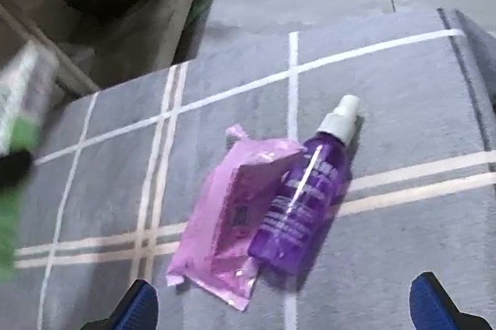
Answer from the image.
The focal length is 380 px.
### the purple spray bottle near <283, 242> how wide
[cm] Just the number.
3.3

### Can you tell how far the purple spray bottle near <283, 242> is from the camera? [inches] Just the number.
8.4

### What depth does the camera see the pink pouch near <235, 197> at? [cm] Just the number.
21.5

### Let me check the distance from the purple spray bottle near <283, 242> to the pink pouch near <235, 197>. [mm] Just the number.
37

